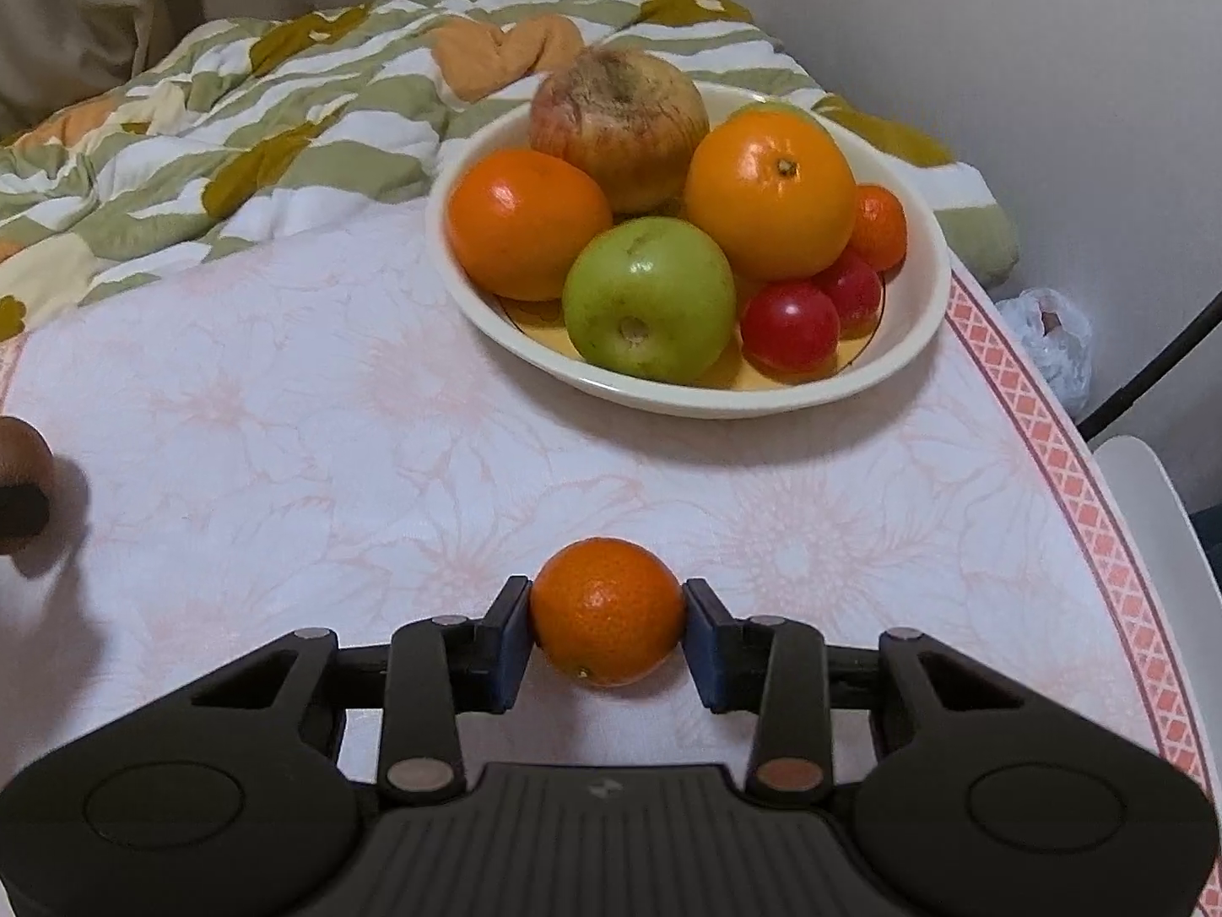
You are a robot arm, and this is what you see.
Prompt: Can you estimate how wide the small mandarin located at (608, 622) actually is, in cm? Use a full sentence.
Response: The estimated width of the small mandarin located at (608, 622) is 3.3 cm.

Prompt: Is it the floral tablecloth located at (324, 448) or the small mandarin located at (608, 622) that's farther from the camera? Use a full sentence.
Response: Of the floral tablecloth located at (324, 448) and the small mandarin located at (608, 622), the camera is farther from the floral tablecloth.

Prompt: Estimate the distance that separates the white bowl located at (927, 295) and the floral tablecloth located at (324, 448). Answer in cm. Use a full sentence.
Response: The real-world distance between the white bowl located at (927, 295) and the floral tablecloth located at (324, 448) is approximately 21.7 cm.

